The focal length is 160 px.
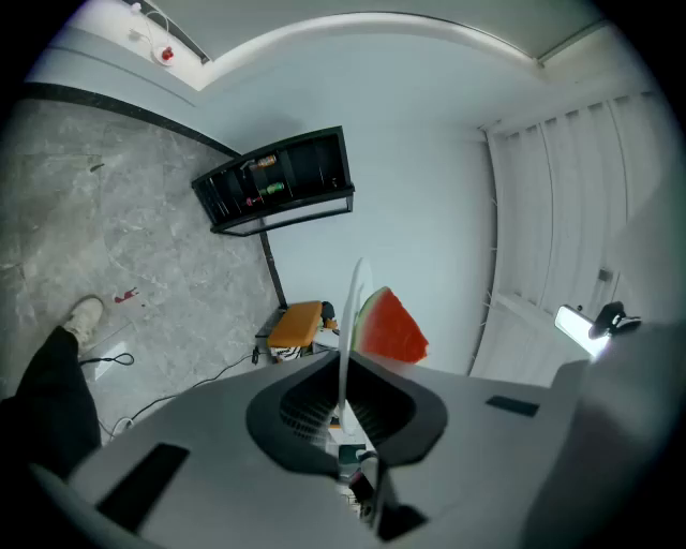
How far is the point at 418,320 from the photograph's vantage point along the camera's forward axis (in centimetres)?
189.8

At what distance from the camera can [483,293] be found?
1.737m

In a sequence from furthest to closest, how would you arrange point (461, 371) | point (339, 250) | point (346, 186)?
1. point (461, 371)
2. point (339, 250)
3. point (346, 186)

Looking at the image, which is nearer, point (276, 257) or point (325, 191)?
point (325, 191)

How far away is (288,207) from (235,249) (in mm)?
711

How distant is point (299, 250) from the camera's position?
66.27 inches

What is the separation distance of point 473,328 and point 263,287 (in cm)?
287.7

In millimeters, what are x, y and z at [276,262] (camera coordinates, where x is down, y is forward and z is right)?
(-137, 1741, -749)

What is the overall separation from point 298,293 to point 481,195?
2373 millimetres

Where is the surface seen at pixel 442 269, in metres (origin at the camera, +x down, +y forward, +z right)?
(-0.052, 1.662, 1.125)

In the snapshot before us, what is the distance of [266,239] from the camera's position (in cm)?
167.3

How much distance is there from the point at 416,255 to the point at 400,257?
0.587 ft

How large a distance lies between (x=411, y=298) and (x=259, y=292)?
1.693m

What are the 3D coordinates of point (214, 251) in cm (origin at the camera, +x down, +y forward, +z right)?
(-17.2, 102.7, -96.0)

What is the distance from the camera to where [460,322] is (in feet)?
6.227

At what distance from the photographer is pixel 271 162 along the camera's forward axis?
36.51 inches

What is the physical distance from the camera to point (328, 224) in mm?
1570

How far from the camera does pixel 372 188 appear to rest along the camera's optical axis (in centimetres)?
141.9

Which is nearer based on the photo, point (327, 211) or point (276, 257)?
point (327, 211)

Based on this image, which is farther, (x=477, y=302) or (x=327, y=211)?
(x=477, y=302)

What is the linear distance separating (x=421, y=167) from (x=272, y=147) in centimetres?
133.4

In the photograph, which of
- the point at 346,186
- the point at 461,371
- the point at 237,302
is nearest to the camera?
the point at 346,186

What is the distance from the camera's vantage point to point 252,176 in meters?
0.996
